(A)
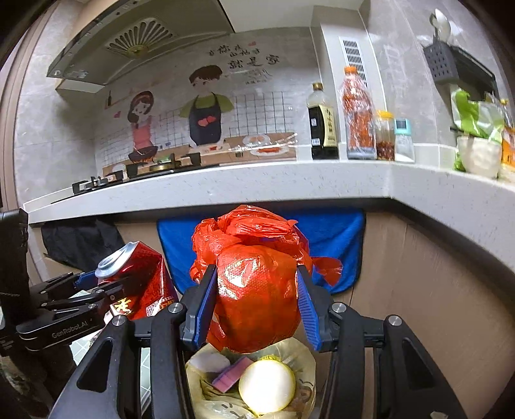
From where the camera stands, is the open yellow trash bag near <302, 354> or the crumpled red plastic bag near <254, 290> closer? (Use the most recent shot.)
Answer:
The crumpled red plastic bag
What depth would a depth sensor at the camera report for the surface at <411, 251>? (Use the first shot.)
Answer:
21.2 centimetres
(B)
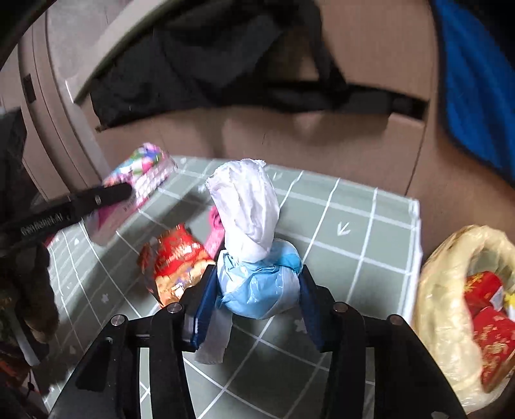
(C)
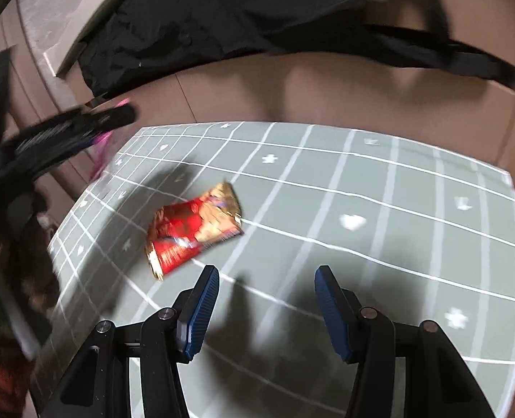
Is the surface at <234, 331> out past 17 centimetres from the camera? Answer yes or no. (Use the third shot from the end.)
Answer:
No
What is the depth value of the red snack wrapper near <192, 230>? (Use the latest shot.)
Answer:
16.7 centimetres
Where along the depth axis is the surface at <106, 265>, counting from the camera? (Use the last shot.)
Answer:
19.1 centimetres
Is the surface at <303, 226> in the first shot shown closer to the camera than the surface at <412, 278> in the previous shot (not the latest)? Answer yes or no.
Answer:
No
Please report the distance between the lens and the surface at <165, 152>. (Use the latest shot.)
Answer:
29.9 centimetres
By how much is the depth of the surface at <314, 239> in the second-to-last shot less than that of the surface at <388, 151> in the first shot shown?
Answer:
27.0 centimetres
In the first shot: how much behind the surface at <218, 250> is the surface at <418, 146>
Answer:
23.8 centimetres
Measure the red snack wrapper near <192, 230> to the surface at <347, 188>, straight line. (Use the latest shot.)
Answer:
12.9 centimetres
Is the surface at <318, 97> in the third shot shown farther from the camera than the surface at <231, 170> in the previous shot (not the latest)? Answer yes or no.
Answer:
Yes
